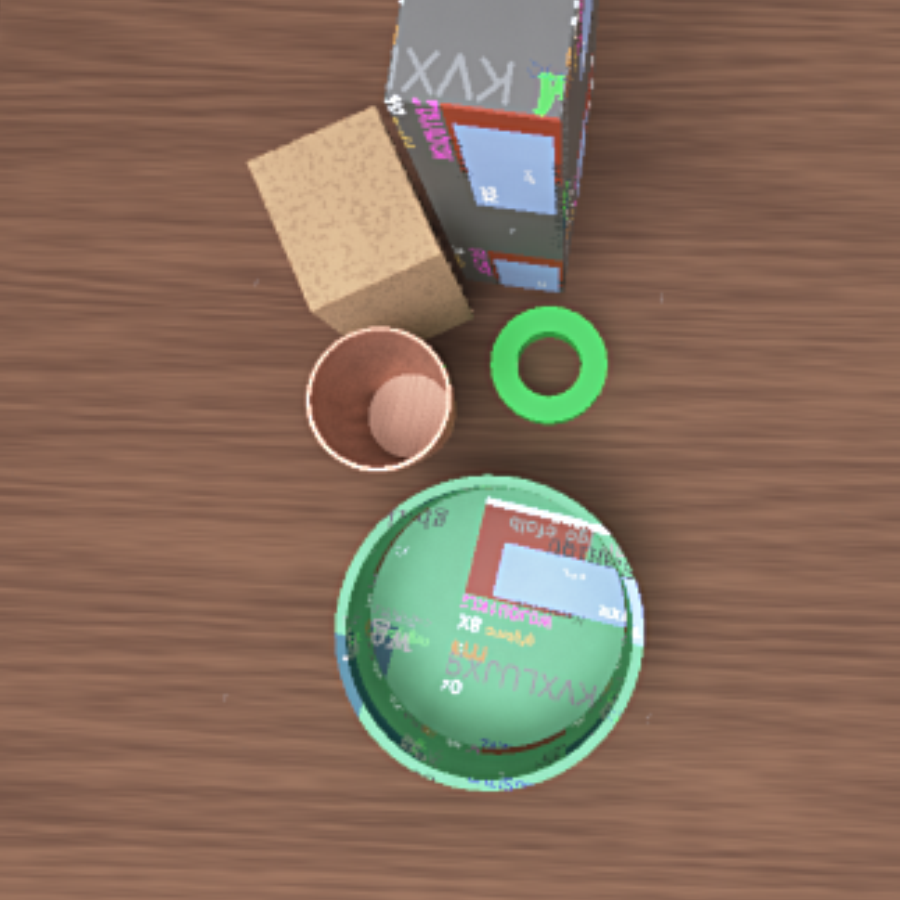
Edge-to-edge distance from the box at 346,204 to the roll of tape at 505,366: 0.018 m
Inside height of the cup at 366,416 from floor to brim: 0.089 m
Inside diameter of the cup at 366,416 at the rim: 0.058 m
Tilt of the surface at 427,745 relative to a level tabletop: 89 deg
